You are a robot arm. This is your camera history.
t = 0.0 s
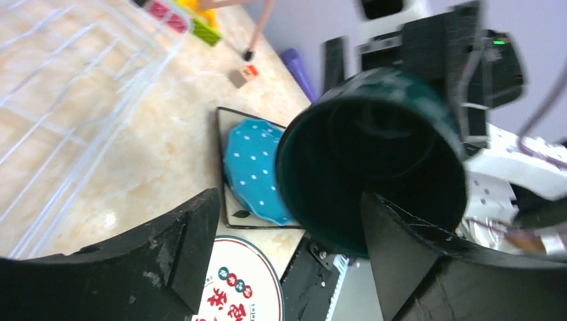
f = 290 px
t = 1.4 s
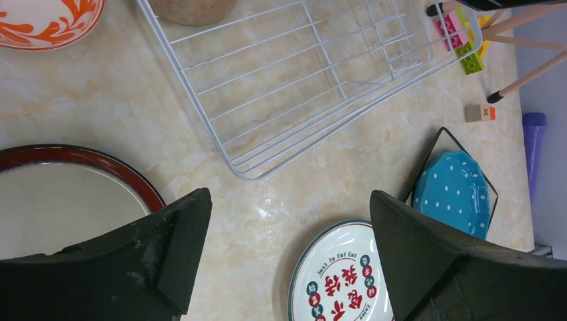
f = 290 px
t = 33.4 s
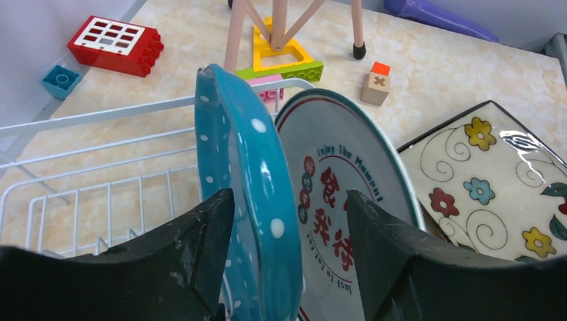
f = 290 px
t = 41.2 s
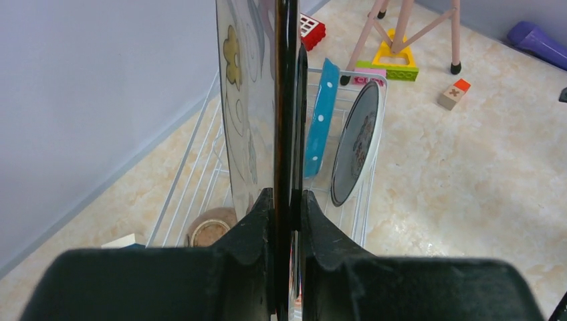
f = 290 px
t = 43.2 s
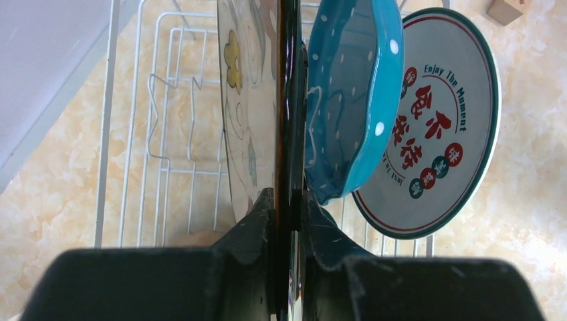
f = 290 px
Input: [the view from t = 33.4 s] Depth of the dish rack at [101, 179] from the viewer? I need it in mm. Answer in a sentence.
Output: Looking through the camera, the dish rack at [101, 179] is about 328 mm away.
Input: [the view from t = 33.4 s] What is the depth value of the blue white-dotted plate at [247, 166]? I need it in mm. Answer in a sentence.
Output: The blue white-dotted plate at [247, 166] has a depth from the camera of 114 mm.
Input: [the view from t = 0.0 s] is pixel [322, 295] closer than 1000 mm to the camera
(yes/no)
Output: Yes
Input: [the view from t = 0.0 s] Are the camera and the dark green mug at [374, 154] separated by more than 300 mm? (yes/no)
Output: No
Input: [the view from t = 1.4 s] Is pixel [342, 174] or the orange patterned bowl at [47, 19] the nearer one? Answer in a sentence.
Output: In the depth comparison of pixel [342, 174] and the orange patterned bowl at [47, 19], the closer one is the orange patterned bowl at [47, 19].
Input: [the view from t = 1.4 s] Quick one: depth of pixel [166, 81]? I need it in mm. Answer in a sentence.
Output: The z-distance from the camera to pixel [166, 81] is 322 mm.
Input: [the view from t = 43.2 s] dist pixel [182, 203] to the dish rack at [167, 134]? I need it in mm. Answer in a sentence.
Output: Pixel [182, 203] and the dish rack at [167, 134] are 91 mm apart.
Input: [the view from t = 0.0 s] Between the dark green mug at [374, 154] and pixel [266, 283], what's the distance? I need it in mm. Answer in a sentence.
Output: A straight line from the dark green mug at [374, 154] to pixel [266, 283] would be 334 mm long.
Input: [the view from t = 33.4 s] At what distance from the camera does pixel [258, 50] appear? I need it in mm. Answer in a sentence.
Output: The z-distance from the camera to pixel [258, 50] is 423 mm.
